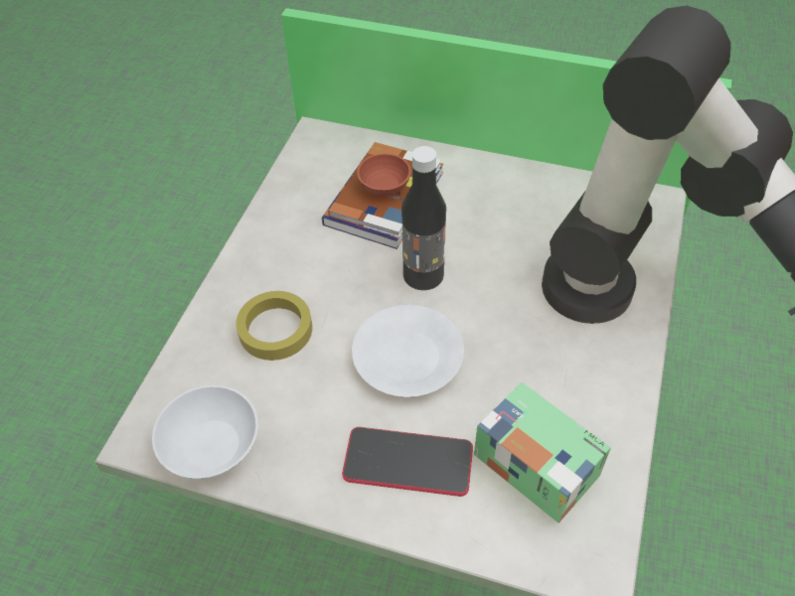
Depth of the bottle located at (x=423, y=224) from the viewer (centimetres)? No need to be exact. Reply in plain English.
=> Measured from the camera, the bottle located at (x=423, y=224) is 106 centimeters away.
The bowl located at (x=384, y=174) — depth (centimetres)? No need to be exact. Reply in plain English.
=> Measured from the camera, the bowl located at (x=384, y=174) is 126 centimeters away.
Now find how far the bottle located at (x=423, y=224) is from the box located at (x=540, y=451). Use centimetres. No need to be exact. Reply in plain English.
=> Between the box located at (x=540, y=451) and the bottle located at (x=423, y=224), the distance is 33 centimeters.
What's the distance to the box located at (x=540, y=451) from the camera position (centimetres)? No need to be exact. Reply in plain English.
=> The scene depth at the box located at (x=540, y=451) is 92 centimeters.
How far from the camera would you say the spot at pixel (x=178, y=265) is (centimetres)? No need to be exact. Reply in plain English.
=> The estimated depth of the spot at pixel (x=178, y=265) from the camera is 200 centimeters.
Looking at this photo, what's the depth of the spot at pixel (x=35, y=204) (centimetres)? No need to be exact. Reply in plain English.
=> Along the camera's viewing axis, the spot at pixel (x=35, y=204) is 215 centimeters out.
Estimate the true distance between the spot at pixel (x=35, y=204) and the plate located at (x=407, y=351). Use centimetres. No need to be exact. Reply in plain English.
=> A straight line from the spot at pixel (x=35, y=204) to the plate located at (x=407, y=351) would be 148 centimeters long.
